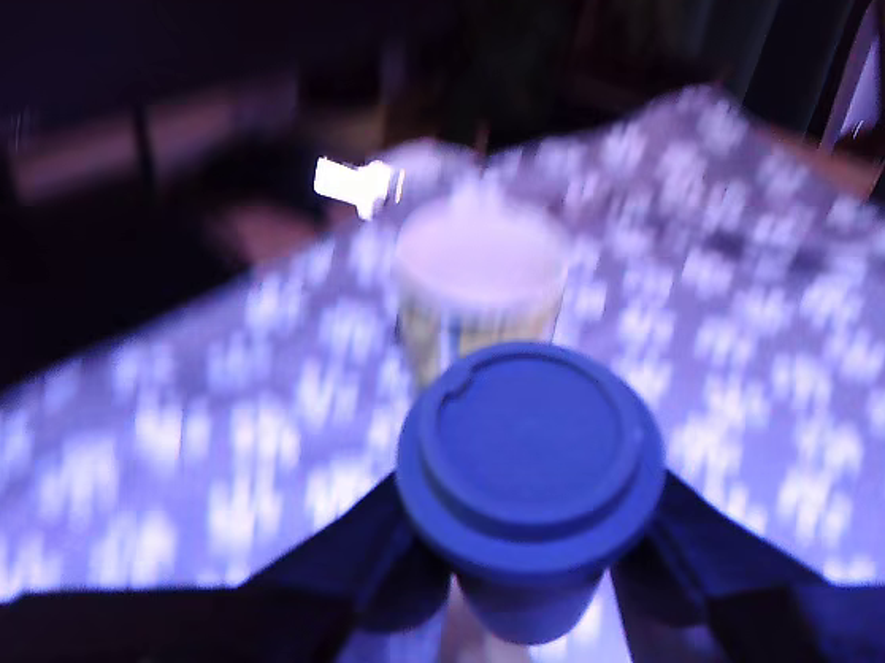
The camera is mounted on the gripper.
The estimated width of the cup seen at 532,452 is 3.3cm.
Looking through the camera, the cup seen at 532,452 is about 9.4cm away.
